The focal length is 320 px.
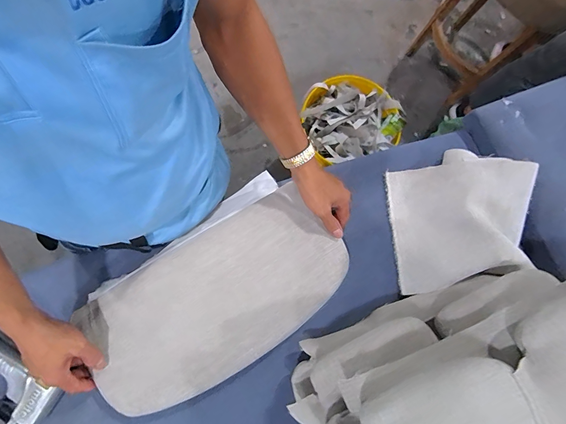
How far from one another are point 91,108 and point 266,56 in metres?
0.244

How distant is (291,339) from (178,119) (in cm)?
40.0

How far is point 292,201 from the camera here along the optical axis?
54.6cm

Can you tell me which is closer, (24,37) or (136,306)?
(24,37)

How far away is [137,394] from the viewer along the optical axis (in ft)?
1.503

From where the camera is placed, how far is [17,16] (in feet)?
0.483

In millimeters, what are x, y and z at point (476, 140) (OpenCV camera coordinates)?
(366, -138, 646)

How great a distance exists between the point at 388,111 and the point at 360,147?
0.185 metres

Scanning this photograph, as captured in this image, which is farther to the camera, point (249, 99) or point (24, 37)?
point (249, 99)

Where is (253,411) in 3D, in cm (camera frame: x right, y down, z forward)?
(-4.9, 31.9, 51.2)

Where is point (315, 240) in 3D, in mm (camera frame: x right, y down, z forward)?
(51, 46, 535)

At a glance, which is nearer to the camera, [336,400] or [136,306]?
[336,400]

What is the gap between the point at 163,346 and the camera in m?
0.464

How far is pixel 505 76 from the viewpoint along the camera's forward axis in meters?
1.212

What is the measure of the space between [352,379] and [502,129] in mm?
546

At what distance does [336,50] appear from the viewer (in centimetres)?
160.5

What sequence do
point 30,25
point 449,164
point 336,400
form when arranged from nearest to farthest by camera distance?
point 30,25
point 336,400
point 449,164

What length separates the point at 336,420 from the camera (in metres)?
0.379

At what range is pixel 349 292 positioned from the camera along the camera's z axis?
22.88 inches

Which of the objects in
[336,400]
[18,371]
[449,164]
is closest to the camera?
[336,400]

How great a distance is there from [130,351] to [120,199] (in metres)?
0.278

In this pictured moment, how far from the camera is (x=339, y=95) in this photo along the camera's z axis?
3.566ft

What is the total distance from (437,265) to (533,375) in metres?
0.211
